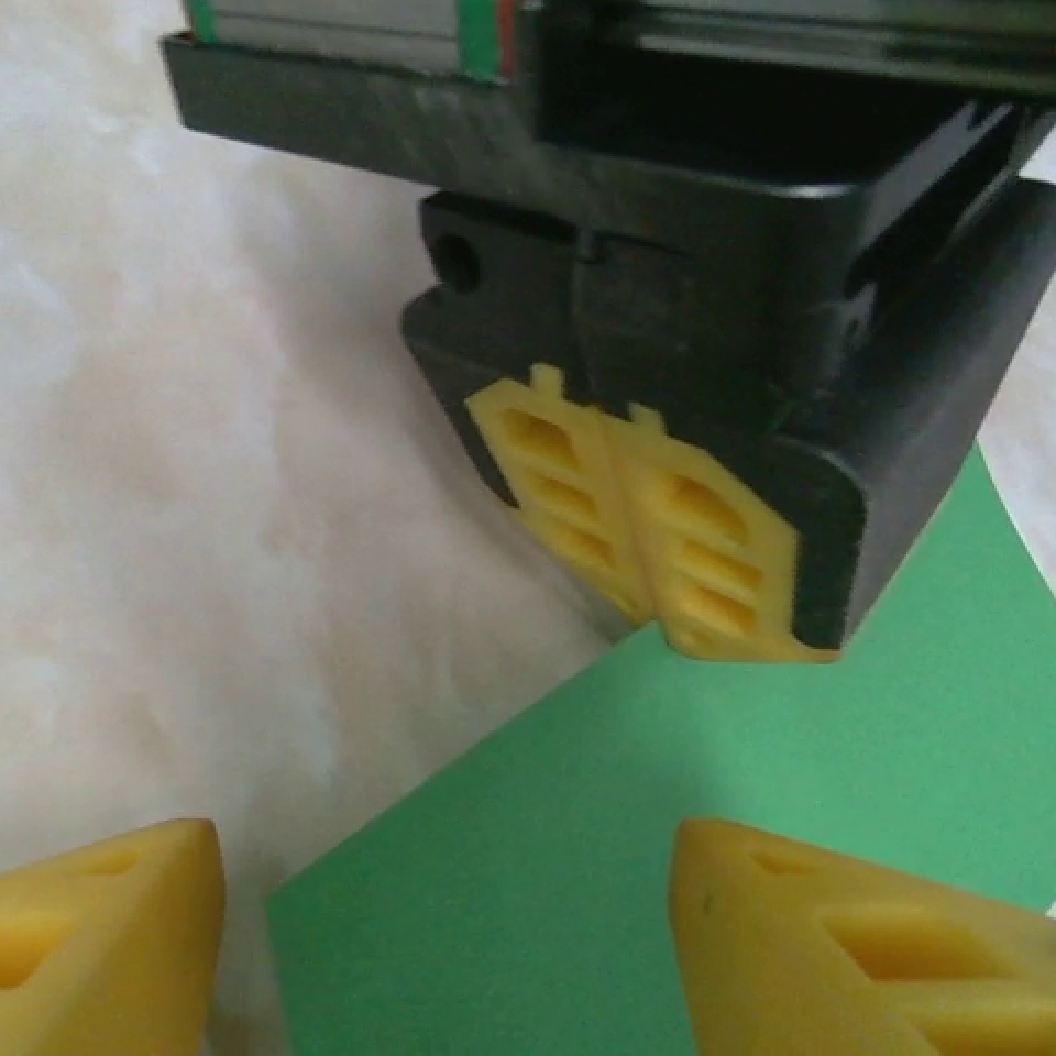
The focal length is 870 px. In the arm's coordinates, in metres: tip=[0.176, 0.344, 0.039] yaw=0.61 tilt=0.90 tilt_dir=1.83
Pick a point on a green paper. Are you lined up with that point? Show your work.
Green paper: at (491, 922)
Going straight down, the gripper lands at: (365, 868)
Error right in the image ~ 0.018 m
Error up in the image ~ -0.007 m
Image right, in the arm's axes = (cos(yaw), sin(yaw)) = (cos(0.61), sin(0.61)) = (0.820, 0.573)
Image up, in the arm's axes = (-sin(yaw), cos(yaw)) = (-0.573, 0.820)
Move = error right * image right + error up * image up = 0.018 * (0.820, 0.573) + (-0.007) * (-0.573, 0.820) = (0.019, 0.005) m
Target = tip + move = (0.176, 0.344) + (0.019, 0.005) = (0.195, 0.349) m
Length of the move = sqrt(0.019**2 + 0.005**2) = 0.01965 m
Lined up (within 0.02 m)? 0.01965 < 0.02, so yes
